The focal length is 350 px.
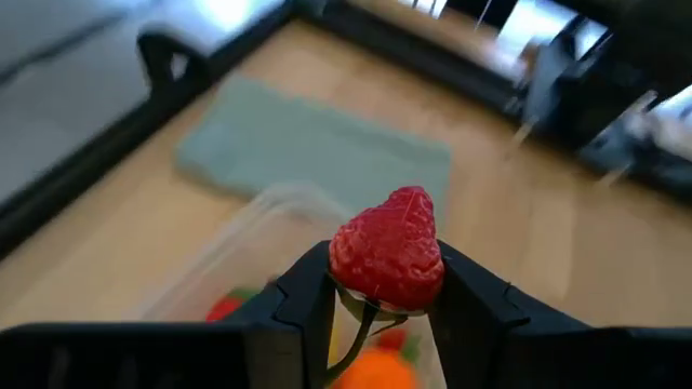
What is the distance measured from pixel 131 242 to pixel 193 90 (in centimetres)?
16.9

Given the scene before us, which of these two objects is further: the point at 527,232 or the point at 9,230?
the point at 527,232

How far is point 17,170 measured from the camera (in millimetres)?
1101

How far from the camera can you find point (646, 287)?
33.0 cm

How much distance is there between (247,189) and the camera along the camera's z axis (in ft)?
1.05

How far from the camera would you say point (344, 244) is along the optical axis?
87mm

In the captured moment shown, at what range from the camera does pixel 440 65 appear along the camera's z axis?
0.50m

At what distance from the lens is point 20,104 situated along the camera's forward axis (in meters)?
1.24

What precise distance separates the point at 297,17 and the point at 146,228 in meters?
0.37

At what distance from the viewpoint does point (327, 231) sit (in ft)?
1.03

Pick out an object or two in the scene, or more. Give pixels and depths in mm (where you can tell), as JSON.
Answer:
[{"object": "green stalk", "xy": [362, 323]}, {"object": "red toy strawberry", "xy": [386, 257], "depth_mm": 82}]

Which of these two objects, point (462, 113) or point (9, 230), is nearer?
point (9, 230)

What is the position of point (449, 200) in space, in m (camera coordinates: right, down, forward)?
(0.101, 0.002, 0.353)

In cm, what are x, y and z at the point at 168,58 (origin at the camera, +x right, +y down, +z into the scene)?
(-19.5, -15.0, 37.5)

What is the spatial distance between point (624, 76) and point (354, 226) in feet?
1.24

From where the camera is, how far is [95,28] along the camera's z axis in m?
1.54

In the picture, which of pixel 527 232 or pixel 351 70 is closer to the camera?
pixel 527 232

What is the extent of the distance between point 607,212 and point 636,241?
39 mm
